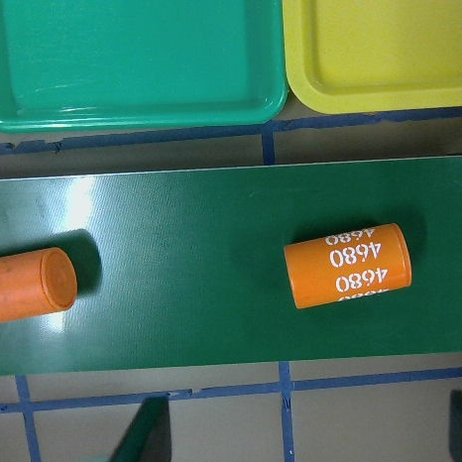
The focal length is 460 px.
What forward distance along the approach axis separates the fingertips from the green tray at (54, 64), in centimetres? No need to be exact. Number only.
24
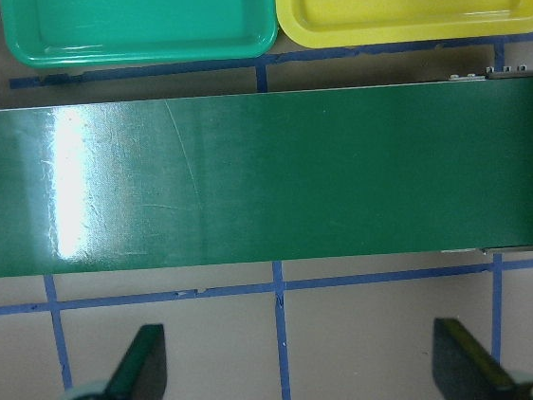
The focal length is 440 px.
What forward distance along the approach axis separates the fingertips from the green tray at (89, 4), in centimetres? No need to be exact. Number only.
28
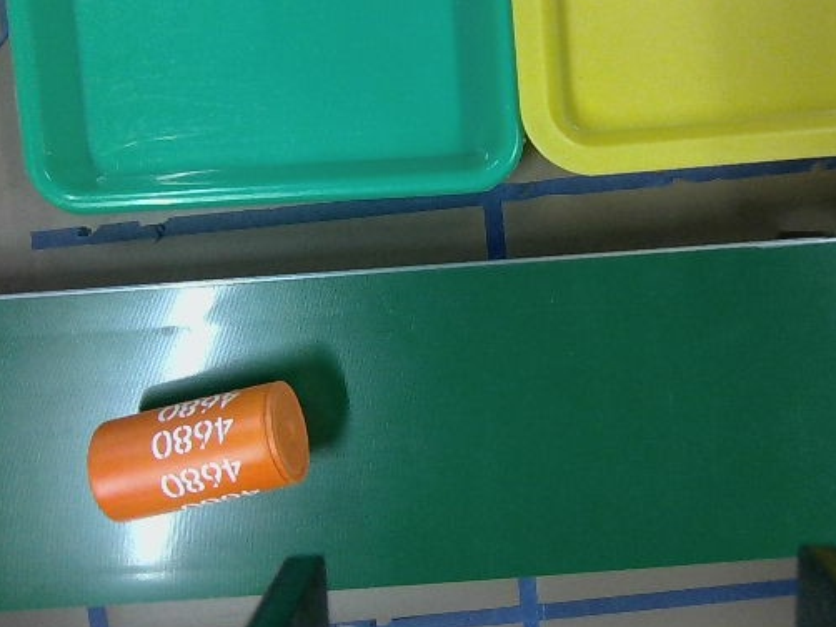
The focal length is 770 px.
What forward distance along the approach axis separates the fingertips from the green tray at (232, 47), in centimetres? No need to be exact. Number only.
26
